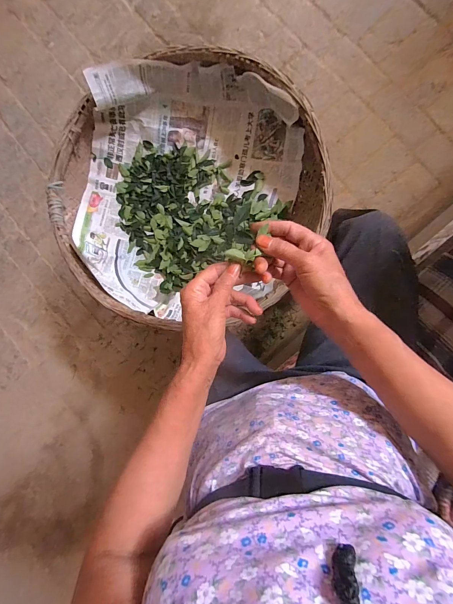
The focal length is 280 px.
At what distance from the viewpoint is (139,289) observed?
696 mm

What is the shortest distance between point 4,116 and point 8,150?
152 millimetres

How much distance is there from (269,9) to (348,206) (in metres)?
0.813

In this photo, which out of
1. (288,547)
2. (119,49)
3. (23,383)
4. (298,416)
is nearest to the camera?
(288,547)

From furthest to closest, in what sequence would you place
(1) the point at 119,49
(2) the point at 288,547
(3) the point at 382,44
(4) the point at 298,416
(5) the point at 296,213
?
(1) the point at 119,49 → (3) the point at 382,44 → (5) the point at 296,213 → (4) the point at 298,416 → (2) the point at 288,547

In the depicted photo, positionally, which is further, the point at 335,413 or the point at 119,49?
the point at 119,49

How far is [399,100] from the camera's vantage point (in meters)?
1.008

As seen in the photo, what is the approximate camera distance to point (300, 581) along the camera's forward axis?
200mm

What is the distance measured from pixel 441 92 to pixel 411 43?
0.680ft

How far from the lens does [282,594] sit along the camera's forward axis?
19.2 centimetres

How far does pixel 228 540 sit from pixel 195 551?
0.027 m

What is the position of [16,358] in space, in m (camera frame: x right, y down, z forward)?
(-0.961, 0.254, 1.245)

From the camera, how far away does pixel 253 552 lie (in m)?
0.219

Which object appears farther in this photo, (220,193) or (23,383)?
(23,383)

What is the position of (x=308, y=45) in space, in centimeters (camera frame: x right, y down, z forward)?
(30.8, -97.5, 102.9)

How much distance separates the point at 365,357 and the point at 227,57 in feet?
2.024

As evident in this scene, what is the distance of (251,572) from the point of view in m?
0.205

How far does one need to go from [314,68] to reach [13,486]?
7.068 ft

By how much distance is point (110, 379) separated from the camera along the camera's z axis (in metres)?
1.240

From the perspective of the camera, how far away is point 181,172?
693 mm

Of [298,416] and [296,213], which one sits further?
[296,213]

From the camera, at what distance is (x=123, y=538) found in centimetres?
27.8

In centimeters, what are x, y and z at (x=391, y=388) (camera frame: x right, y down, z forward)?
(16.7, 8.7, 29.1)
